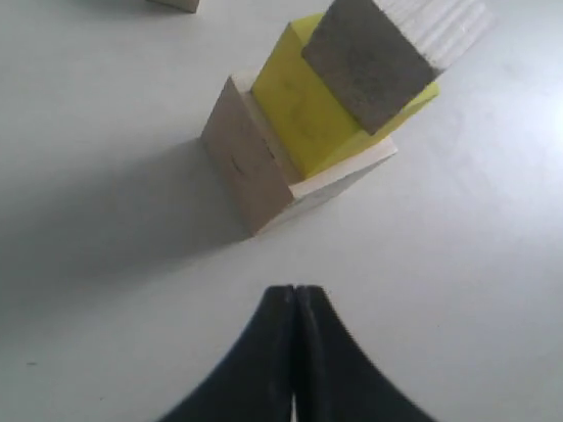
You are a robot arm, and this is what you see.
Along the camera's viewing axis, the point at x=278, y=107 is 10.4 in out.
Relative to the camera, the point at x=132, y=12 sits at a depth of 14.3 in.
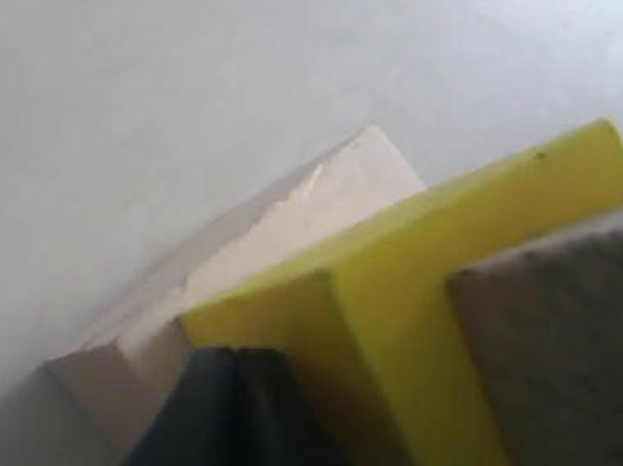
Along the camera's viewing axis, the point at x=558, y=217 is 4.8 in out.
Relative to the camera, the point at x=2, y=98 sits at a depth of 8.9 in.
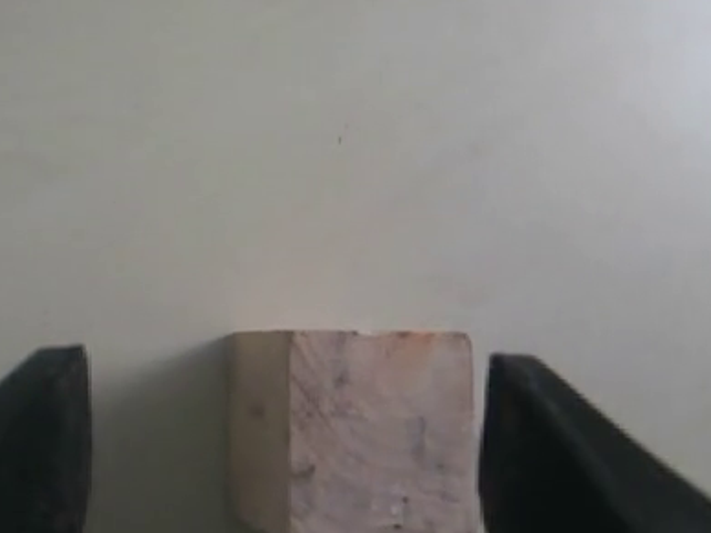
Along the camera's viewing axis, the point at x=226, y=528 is 7.9 in out.
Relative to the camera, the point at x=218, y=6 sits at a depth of 8.4 in.
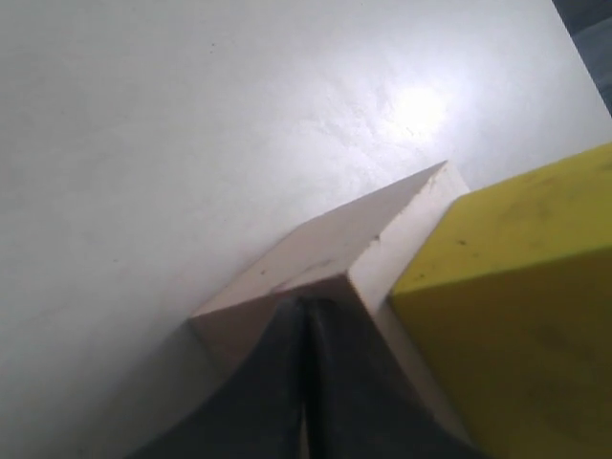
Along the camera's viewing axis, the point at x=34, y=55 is 6.5 in out.
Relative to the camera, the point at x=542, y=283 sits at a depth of 3.5 in.
